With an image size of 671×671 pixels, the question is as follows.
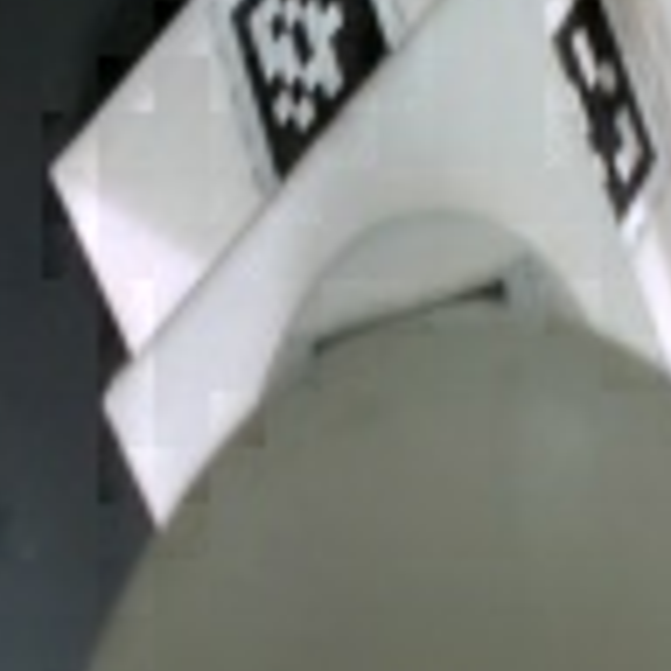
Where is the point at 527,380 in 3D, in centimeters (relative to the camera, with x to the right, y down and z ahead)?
(1.3, 0.2, 7.3)

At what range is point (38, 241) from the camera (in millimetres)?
192

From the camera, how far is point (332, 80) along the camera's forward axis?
0.17 metres

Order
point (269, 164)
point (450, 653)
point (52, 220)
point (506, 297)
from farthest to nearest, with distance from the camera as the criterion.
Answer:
point (52, 220)
point (269, 164)
point (506, 297)
point (450, 653)

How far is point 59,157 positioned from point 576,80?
87 mm

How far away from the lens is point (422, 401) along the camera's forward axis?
74 mm

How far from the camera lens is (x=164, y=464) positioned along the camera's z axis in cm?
13.3

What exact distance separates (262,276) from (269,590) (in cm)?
5.9

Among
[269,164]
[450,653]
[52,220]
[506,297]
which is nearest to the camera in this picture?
[450,653]

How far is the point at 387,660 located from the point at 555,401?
0.01m

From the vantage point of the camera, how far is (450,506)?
2.80 inches

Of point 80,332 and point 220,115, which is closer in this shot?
point 220,115

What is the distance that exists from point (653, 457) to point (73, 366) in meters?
0.14

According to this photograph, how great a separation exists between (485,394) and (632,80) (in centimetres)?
10.9

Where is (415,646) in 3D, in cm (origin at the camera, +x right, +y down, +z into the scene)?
(0.5, 1.1, 6.9)

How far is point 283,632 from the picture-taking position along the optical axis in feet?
0.23

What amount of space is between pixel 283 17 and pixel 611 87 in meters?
0.05

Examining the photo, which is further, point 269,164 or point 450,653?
point 269,164

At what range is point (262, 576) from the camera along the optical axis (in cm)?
7.2

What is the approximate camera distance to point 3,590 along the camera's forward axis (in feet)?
0.66

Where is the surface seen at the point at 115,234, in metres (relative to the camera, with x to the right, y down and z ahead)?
(-0.035, -0.009, 0.179)

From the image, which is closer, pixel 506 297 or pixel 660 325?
pixel 506 297

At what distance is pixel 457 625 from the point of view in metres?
0.07
